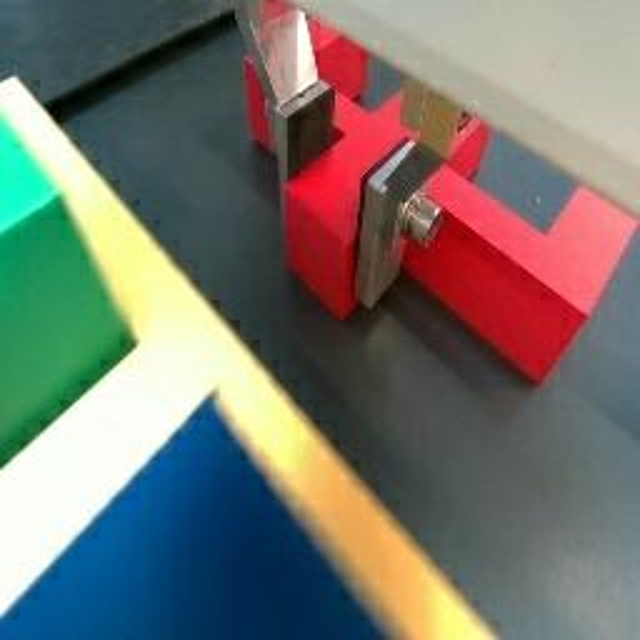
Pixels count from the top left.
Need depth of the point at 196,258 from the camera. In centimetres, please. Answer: Approximately 16.1 cm.
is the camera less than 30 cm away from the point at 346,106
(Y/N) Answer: Y.
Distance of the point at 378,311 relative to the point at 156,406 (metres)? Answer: Approximately 0.096 m.
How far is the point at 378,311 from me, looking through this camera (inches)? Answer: Approximately 5.9 in.
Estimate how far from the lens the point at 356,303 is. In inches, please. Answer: Approximately 5.7 in.
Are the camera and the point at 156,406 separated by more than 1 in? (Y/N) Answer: Y.
